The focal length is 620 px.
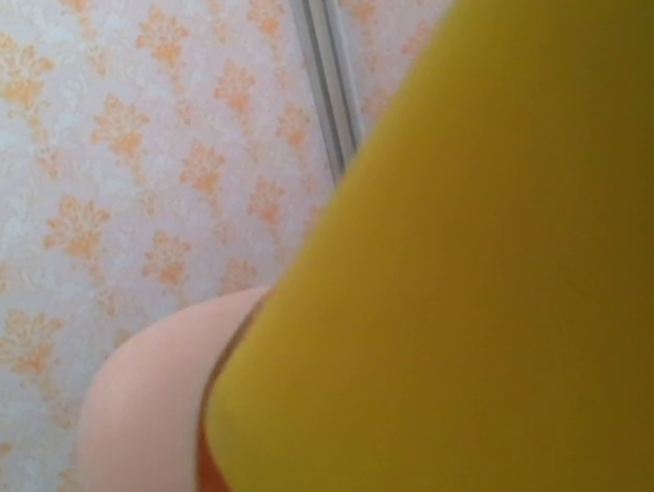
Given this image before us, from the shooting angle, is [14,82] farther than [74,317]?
No

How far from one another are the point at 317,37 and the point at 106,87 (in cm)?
26.3

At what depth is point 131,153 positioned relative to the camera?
1.794 ft

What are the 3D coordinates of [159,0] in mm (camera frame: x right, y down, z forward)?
(-148, -218, 561)

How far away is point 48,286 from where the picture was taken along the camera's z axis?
1.618ft

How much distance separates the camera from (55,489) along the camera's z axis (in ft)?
1.651

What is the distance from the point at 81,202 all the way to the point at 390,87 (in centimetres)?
36.2

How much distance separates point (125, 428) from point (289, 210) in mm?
659

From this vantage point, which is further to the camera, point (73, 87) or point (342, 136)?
point (342, 136)

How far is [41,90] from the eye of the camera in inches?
18.96

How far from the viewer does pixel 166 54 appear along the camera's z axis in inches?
22.37

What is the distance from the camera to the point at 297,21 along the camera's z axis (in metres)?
0.699

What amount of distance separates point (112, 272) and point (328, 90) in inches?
12.88

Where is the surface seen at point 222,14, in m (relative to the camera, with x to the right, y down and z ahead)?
(-0.102, -0.227, 0.618)

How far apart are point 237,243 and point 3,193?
0.237m

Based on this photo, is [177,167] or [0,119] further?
[177,167]

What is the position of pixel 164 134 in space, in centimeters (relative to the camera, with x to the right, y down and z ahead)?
(-14.6, -10.1, 57.3)

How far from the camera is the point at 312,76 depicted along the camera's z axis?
72.0 centimetres

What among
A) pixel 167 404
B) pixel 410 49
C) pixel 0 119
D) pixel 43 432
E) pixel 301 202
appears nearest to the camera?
pixel 167 404

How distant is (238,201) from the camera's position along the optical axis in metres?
0.649

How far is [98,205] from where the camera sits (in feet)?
1.716

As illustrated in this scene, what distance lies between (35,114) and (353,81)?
14.34 inches

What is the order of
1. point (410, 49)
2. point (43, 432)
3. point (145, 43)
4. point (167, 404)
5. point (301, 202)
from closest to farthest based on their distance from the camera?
point (167, 404) → point (43, 432) → point (145, 43) → point (410, 49) → point (301, 202)
